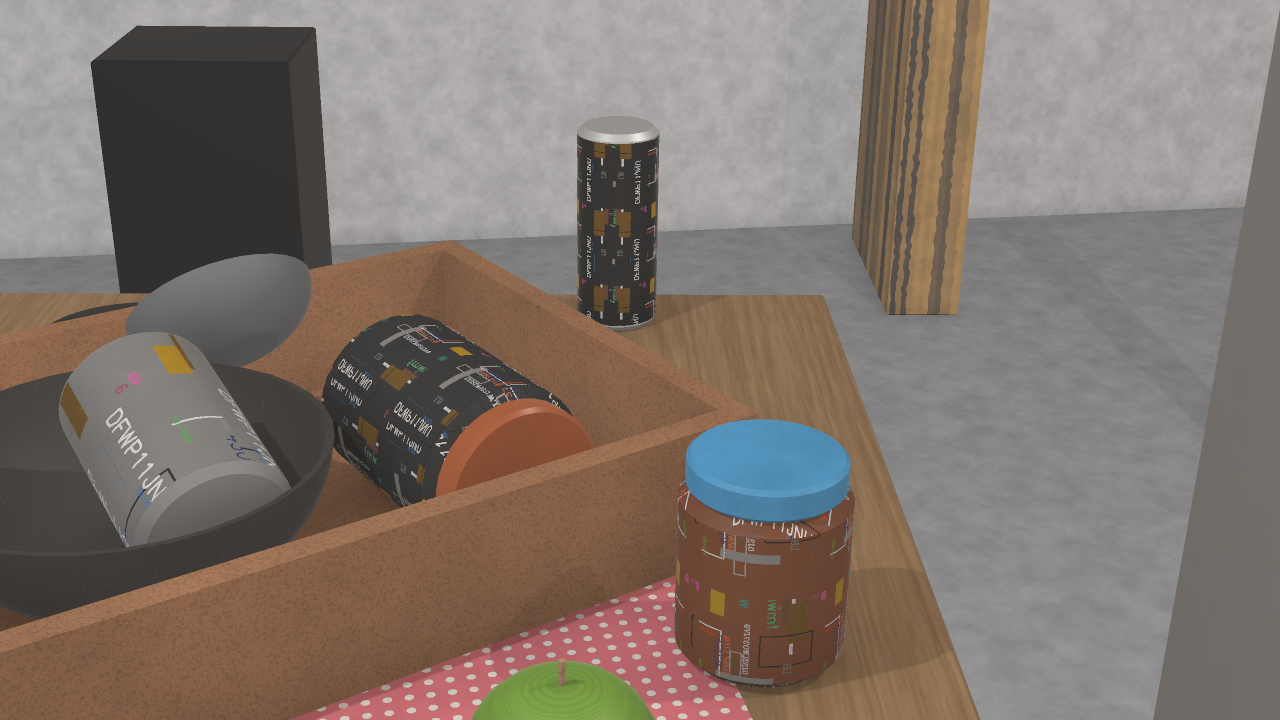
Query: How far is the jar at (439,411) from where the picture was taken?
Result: 73cm
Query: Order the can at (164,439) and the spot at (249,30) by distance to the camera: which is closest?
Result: the can at (164,439)
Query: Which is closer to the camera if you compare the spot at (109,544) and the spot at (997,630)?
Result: the spot at (109,544)
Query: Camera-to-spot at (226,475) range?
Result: 67cm
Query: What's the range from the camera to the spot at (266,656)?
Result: 63cm
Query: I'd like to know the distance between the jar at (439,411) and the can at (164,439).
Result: 12cm
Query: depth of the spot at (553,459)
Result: 74cm
